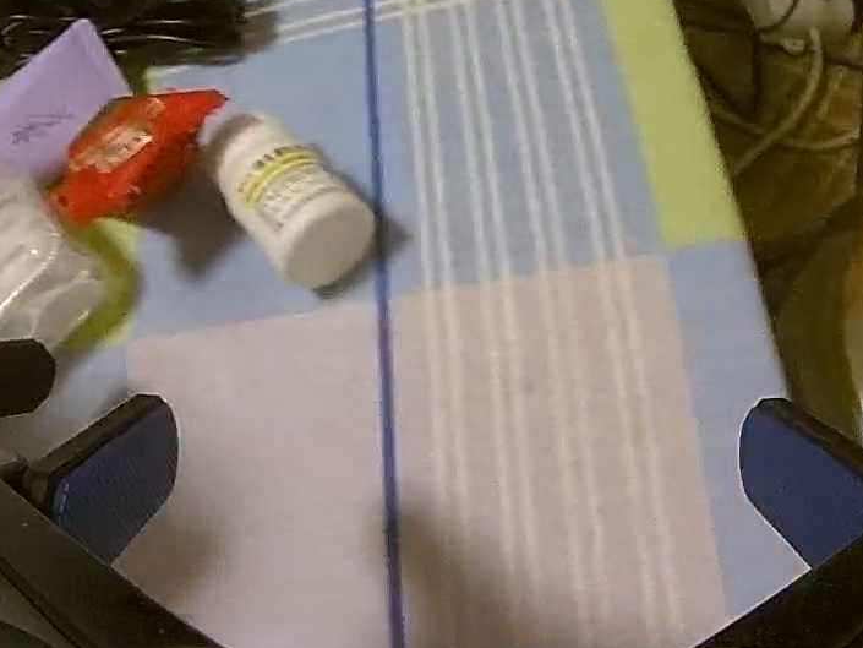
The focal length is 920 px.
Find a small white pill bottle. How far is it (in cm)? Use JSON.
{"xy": [313, 227], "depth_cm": 21.8}
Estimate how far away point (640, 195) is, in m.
0.232
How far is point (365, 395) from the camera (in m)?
0.219
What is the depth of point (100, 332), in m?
0.245
